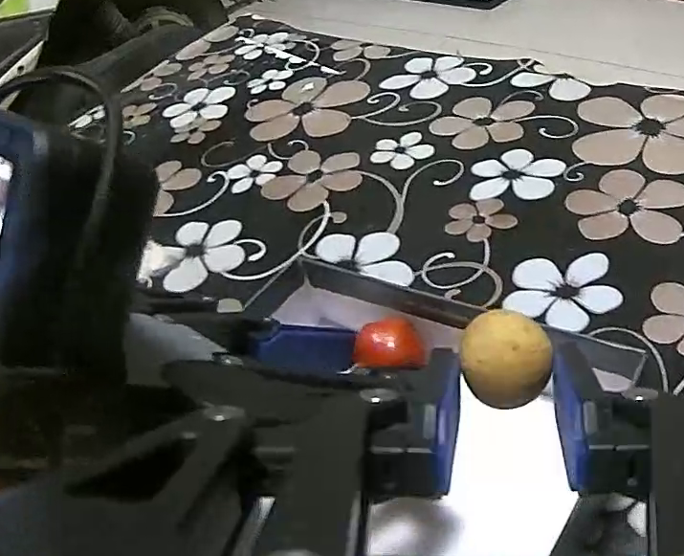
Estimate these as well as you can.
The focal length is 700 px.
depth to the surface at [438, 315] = 30.7cm
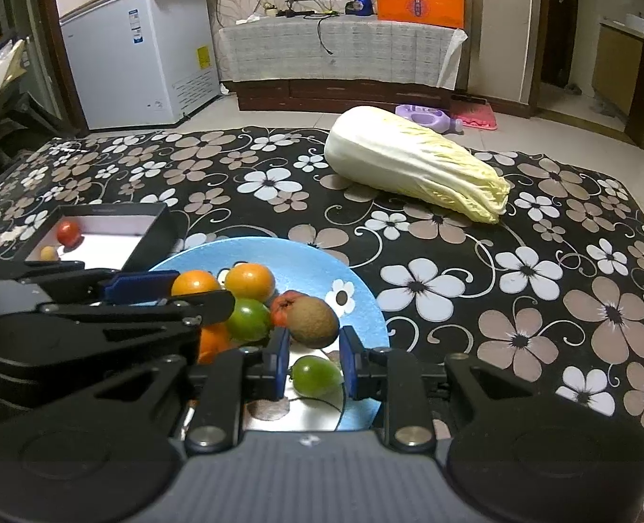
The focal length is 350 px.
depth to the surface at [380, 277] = 29.7cm
